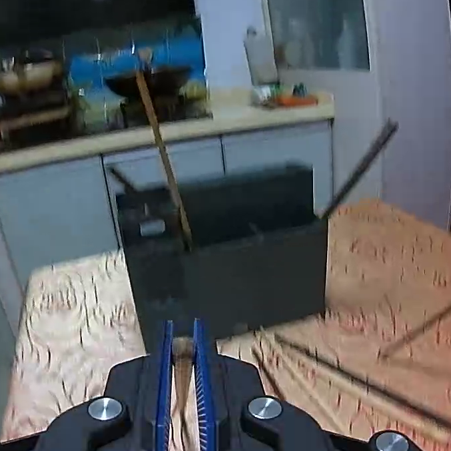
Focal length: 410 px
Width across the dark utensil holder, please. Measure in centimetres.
about 20.5 cm
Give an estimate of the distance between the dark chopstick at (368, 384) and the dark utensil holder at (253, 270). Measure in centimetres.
about 16.3 cm
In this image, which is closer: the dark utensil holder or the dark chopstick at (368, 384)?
the dark chopstick
